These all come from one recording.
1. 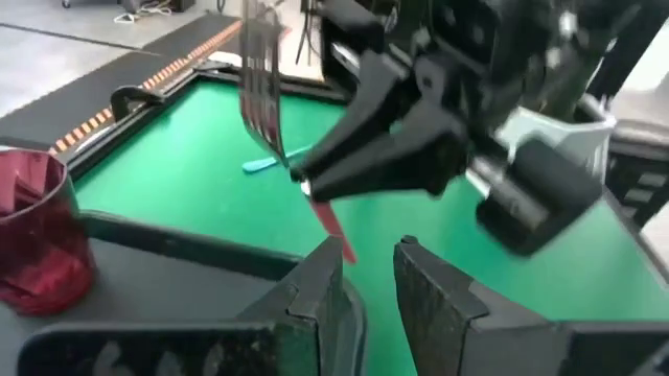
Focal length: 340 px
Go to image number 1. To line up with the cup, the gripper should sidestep left.
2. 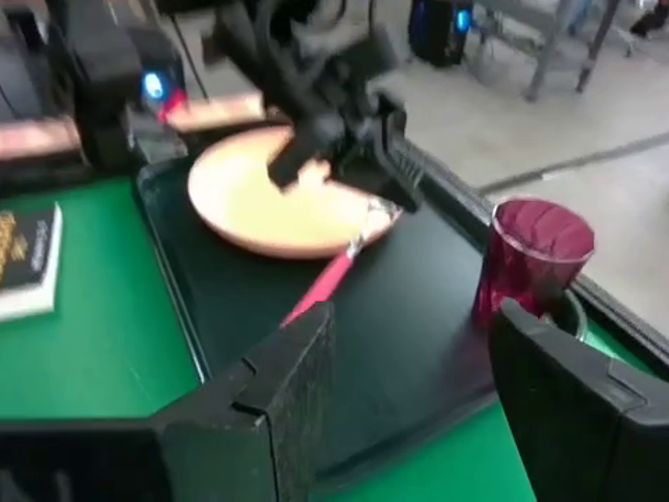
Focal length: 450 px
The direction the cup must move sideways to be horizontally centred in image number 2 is left.
